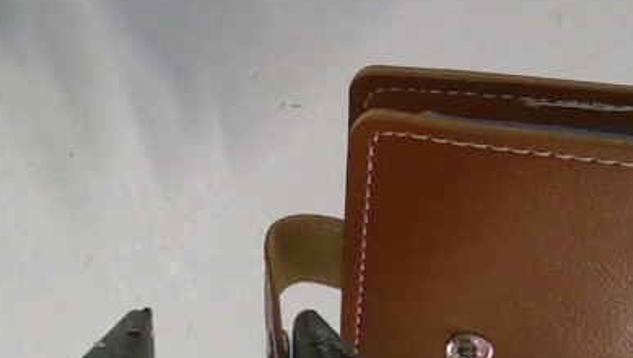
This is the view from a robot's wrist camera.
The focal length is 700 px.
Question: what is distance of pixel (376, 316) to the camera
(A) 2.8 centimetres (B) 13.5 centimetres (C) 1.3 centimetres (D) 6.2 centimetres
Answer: (B) 13.5 centimetres

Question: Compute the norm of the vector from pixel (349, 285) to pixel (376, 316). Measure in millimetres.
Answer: 8 millimetres

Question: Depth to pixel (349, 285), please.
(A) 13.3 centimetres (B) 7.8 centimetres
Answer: (A) 13.3 centimetres

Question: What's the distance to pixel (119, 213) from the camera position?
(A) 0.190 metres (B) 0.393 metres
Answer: (A) 0.190 metres

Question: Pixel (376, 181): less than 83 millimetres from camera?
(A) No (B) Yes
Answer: (A) No

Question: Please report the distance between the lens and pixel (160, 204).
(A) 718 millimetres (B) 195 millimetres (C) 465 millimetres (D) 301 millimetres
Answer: (B) 195 millimetres

